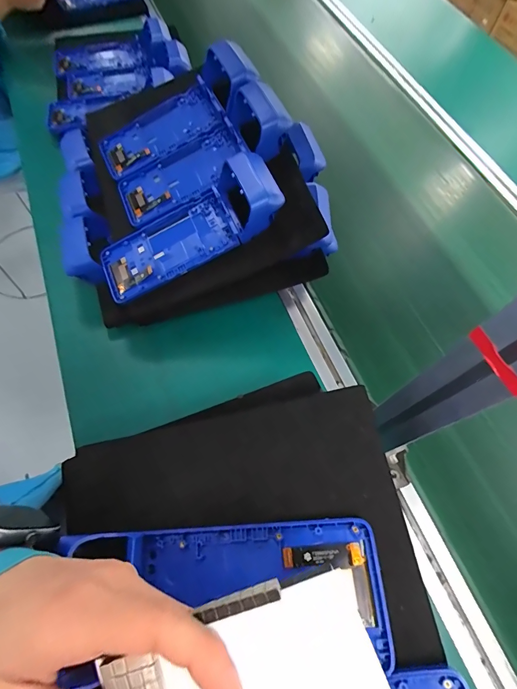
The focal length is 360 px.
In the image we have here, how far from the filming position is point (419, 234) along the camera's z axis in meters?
0.971

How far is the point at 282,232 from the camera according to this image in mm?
431

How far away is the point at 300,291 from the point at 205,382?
0.644 ft

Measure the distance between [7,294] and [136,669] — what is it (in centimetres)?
174.3

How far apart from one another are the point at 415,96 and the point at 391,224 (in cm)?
30.8

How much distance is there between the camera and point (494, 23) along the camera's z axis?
1.370 m

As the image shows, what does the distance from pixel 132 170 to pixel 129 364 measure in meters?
0.262

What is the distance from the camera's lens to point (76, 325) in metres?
0.480

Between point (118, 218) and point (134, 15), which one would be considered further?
point (134, 15)

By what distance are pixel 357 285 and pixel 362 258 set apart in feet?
0.289

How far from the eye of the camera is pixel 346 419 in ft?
0.867

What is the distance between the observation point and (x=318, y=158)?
0.461 meters

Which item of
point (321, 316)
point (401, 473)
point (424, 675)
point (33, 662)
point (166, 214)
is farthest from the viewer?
point (321, 316)

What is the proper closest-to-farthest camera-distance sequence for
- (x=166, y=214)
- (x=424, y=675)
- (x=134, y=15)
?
(x=424, y=675)
(x=166, y=214)
(x=134, y=15)

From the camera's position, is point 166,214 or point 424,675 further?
point 166,214

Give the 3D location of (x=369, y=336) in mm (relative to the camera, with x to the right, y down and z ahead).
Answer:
(352, -25, 1139)

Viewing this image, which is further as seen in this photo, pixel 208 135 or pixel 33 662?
pixel 208 135

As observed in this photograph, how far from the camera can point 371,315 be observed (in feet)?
3.665

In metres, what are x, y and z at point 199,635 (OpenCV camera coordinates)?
(-0.025, 0.123, 0.151)

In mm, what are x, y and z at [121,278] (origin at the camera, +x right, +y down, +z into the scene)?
(-170, -82, 445)

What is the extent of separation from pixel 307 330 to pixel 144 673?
400mm

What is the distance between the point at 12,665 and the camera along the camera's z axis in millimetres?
144

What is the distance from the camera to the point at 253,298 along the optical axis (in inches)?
18.87
